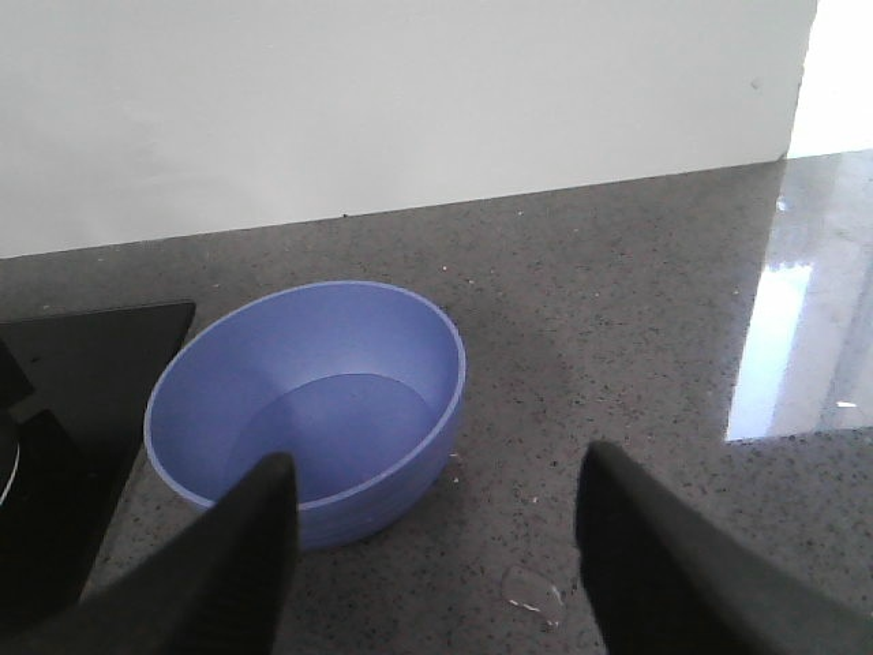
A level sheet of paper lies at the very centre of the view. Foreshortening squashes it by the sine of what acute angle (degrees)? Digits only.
40
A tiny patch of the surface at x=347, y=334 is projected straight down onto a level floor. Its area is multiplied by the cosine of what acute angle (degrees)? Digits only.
78
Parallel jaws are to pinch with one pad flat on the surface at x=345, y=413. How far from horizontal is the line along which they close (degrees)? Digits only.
86
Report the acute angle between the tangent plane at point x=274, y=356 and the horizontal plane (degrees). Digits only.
73
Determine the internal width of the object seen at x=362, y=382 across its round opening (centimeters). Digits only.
14
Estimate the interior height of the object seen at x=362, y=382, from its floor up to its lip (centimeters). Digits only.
6
